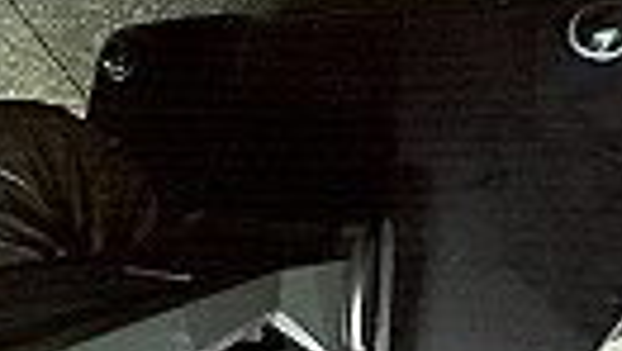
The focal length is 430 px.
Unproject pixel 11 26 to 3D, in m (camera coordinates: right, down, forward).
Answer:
(-0.692, -0.348, 1.035)

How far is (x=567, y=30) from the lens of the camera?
372 mm

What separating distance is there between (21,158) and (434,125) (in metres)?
0.32

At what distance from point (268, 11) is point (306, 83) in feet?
1.32

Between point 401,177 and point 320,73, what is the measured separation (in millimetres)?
146

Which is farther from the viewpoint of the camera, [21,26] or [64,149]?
[21,26]

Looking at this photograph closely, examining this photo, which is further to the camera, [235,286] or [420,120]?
[420,120]

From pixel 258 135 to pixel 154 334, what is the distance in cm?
33.2

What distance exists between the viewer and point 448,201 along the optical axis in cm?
38.2

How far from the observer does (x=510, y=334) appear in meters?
0.35

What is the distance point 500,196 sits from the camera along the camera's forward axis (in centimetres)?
37.0

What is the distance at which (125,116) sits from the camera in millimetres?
549

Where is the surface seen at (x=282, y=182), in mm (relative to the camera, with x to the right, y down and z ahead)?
(-29, 7, 449)

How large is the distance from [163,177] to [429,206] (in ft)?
1.01

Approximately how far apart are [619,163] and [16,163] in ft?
1.44

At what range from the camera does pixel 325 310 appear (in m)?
0.30

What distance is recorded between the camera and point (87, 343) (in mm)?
131

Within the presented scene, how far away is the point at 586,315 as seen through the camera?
1.098 feet

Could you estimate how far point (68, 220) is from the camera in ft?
0.93

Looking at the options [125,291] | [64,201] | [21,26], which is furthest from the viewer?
[21,26]

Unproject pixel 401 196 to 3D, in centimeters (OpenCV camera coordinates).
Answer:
(8.5, 2.0, 39.7)

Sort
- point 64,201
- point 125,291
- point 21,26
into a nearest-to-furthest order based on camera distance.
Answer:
point 125,291, point 64,201, point 21,26

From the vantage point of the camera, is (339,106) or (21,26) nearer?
(339,106)
